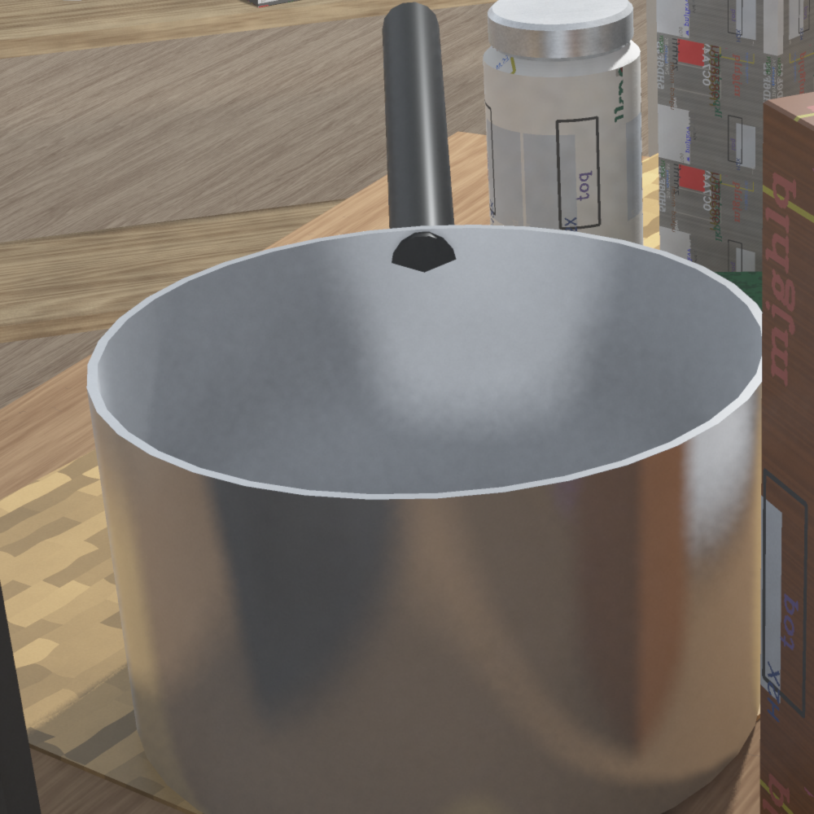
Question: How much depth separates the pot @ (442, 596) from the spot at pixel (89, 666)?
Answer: Around 148 millimeters, I think.

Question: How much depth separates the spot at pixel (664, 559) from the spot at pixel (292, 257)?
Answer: Around 139 millimeters, I think.

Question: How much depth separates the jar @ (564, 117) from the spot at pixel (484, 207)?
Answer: Around 189 millimeters, I think.

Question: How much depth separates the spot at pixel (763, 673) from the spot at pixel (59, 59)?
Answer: Around 2976 millimeters, I think.

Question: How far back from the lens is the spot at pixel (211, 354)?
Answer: 806 millimeters, roughly.

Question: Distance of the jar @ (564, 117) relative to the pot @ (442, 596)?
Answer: 374 millimeters

